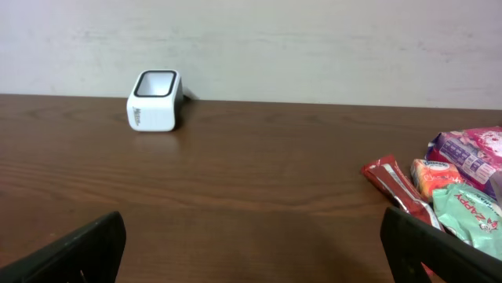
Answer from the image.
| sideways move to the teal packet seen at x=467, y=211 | 23 centimeters to the right |
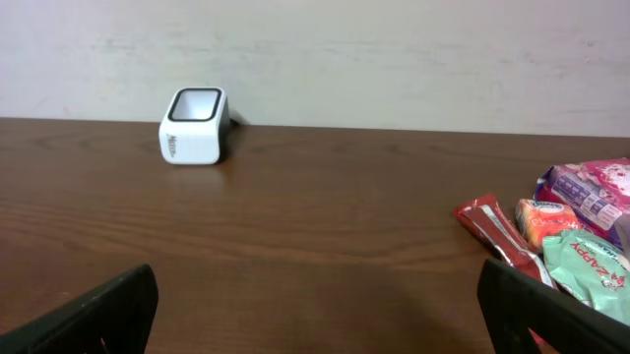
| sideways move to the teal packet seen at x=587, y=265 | 23 centimeters to the right |
